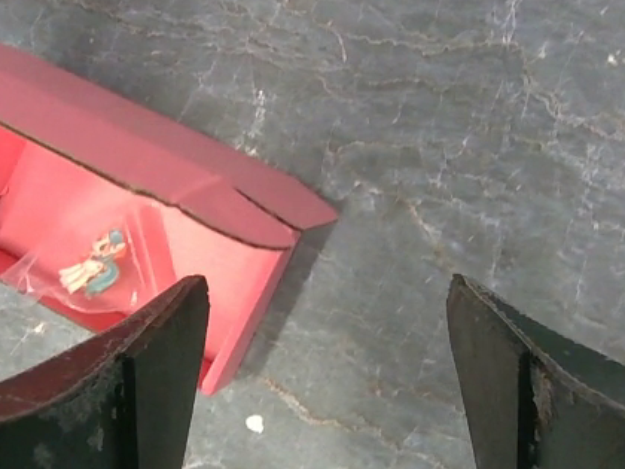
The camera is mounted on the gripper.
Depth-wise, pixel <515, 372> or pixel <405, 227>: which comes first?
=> pixel <515, 372>
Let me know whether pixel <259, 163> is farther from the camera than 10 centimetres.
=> yep
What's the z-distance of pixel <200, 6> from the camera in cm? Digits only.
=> 23.5
